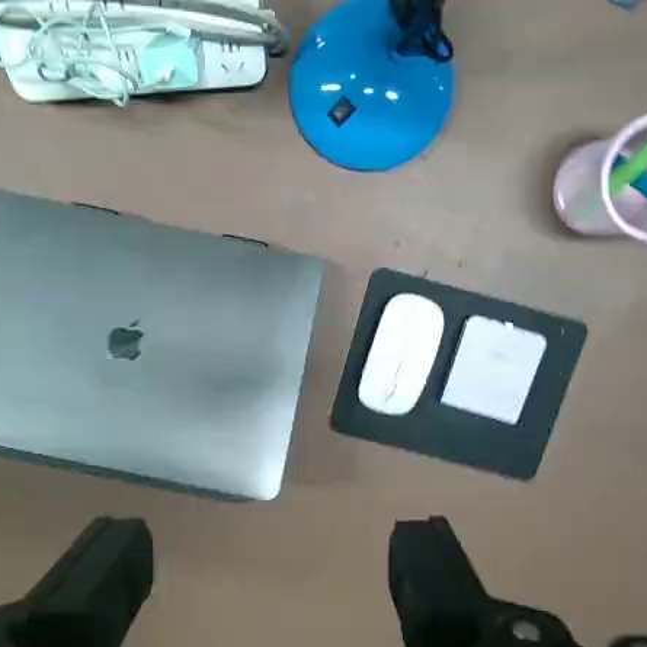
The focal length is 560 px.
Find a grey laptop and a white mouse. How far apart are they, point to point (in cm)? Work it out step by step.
Grey laptop: pixel (122, 364), depth ≈ 46.8 cm
White mouse: pixel (400, 354), depth ≈ 49.9 cm
Gap in the image plane ≈ 23.6 cm
Depth gap = 49.9 − 46.8 = 3.1 cm
Straight-line distance = √(gap in the image plane² + depth gap²) = √(23.6² + 3.1²) = 23.8 cm
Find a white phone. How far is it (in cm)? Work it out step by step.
Pixel: (493, 371)
Edges: (479, 414), (510, 321)
Size in pixels = √((510 − 479)² + (414 − 321)²) = 98 px
True size ≈ 9.1 cm
Distance from the camera = focal length × true size / size in pixels = 560 × 9.1 / 98 = 52.0 cm
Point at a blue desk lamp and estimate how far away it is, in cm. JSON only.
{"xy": [370, 80], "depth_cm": 46.3}
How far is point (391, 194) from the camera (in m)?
0.495
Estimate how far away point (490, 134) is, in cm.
48.2
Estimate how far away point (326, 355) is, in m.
0.527
